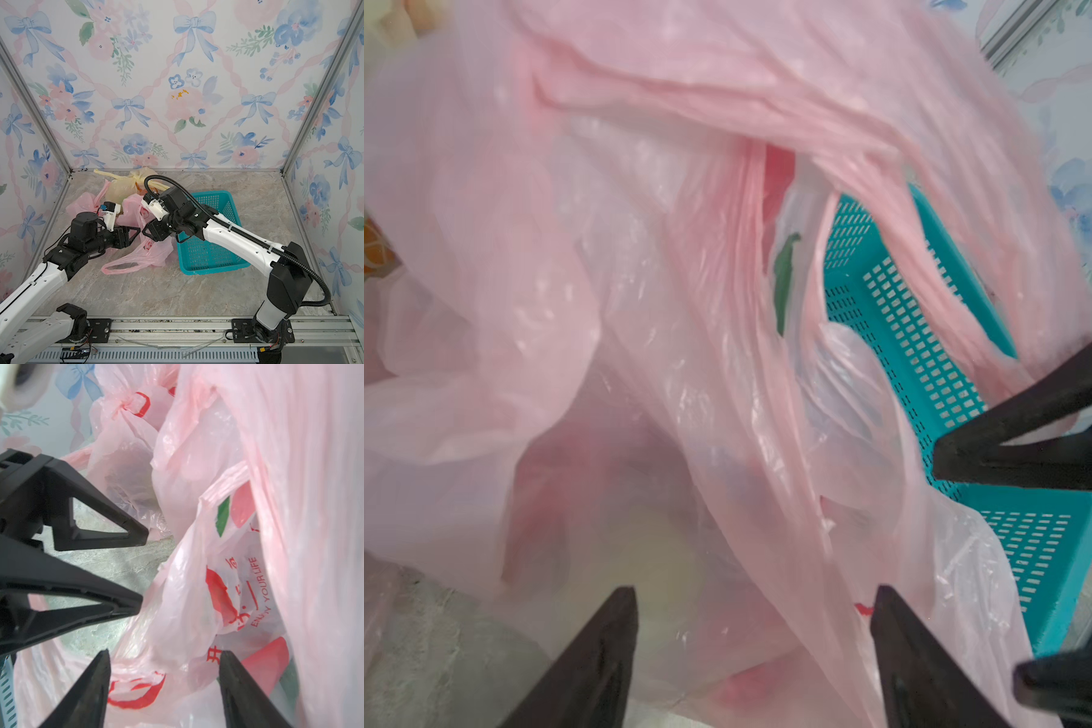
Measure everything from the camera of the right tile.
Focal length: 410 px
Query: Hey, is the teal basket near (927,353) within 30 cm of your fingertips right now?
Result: no
